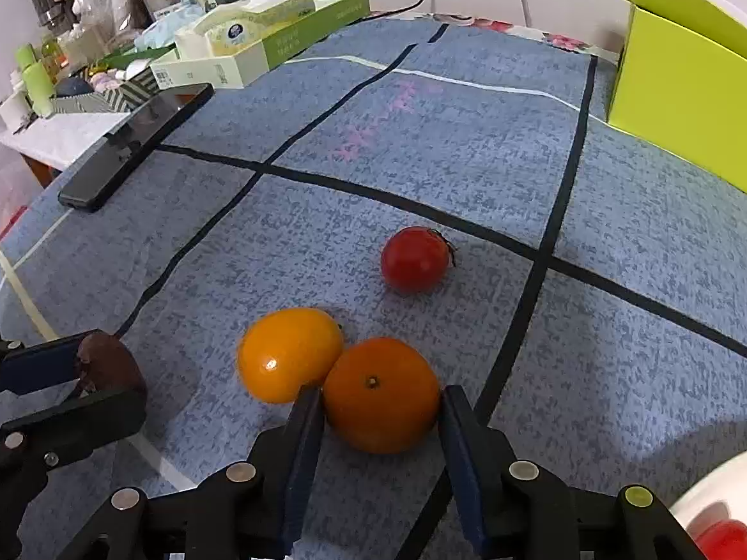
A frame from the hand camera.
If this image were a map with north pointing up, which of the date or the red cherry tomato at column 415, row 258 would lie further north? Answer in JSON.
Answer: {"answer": "the red cherry tomato"}
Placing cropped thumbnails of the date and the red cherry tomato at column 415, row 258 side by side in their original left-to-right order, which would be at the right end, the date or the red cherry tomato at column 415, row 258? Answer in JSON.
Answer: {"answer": "the red cherry tomato"}
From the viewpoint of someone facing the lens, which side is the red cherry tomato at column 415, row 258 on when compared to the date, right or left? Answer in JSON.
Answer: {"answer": "left"}
